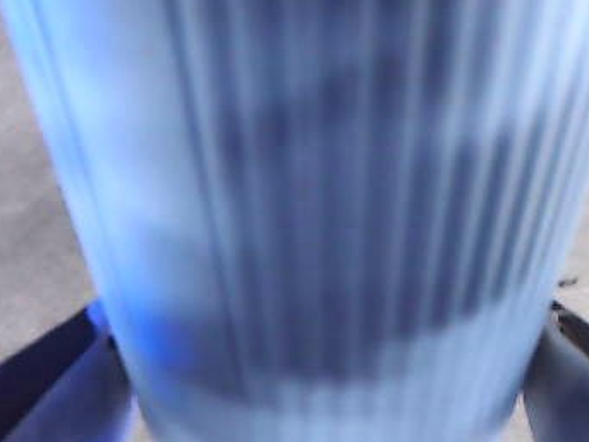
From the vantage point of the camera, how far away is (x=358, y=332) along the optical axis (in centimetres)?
8.1

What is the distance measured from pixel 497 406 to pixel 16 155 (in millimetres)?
151

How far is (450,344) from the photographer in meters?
0.086

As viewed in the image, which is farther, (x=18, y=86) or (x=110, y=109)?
(x=18, y=86)

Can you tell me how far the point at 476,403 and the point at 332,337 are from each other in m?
0.026

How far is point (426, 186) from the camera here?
0.069m

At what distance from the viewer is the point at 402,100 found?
2.49 inches

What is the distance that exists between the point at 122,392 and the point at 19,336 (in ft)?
0.409

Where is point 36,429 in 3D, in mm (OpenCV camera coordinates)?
(-26, 21, 81)

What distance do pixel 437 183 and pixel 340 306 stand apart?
1.7 centimetres

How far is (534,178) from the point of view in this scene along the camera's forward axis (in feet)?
0.243

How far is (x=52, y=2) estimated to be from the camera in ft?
0.209

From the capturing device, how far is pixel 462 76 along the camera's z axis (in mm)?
63

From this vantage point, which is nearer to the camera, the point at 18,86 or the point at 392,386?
the point at 392,386

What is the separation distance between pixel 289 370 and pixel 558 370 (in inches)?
1.54

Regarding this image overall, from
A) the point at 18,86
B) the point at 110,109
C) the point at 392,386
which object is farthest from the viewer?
the point at 18,86

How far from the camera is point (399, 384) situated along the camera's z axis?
8.8 cm

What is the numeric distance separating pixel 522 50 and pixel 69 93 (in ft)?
0.131

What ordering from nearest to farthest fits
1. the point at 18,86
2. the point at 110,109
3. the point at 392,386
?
1. the point at 110,109
2. the point at 392,386
3. the point at 18,86

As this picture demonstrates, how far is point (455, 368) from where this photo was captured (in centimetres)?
9.0

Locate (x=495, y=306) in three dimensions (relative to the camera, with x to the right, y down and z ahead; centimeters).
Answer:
(2.2, 0.9, 8.5)

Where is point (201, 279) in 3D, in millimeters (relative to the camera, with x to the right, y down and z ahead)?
(-9, 6, 78)
